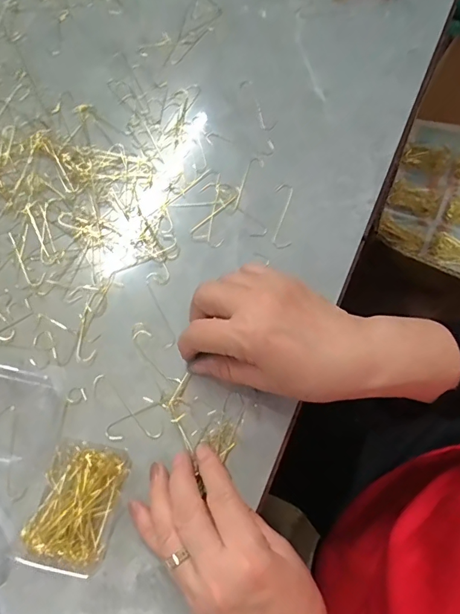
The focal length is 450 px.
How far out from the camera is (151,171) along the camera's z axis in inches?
15.60

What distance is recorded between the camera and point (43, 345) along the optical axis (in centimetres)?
33.5

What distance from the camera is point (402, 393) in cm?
29.1

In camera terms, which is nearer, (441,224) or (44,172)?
(44,172)

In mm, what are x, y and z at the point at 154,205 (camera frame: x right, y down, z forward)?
(-65, -87, 384)

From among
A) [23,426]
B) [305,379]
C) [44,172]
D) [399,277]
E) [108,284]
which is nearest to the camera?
[305,379]

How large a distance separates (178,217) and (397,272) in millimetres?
251

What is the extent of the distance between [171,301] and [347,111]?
0.838 feet

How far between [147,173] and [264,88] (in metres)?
0.147

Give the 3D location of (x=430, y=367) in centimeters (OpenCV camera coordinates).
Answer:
(12.8, 3.8, 28.4)

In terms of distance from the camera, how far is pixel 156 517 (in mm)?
276

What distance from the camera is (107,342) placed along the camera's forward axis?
0.339 m

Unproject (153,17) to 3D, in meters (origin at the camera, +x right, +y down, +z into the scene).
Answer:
(-0.083, -0.312, 0.480)

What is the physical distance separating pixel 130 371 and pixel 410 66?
396 millimetres

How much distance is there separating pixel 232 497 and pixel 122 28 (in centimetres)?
47.2

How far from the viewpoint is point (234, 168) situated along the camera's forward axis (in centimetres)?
40.0

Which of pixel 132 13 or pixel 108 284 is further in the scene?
pixel 132 13

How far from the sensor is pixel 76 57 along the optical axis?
449 millimetres

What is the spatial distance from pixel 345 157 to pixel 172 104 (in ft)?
0.562

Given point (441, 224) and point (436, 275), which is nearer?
point (436, 275)

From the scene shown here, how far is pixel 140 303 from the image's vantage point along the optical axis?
352mm

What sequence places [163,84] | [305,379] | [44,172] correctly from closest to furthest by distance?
[305,379] < [44,172] < [163,84]

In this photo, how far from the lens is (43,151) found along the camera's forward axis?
403 millimetres
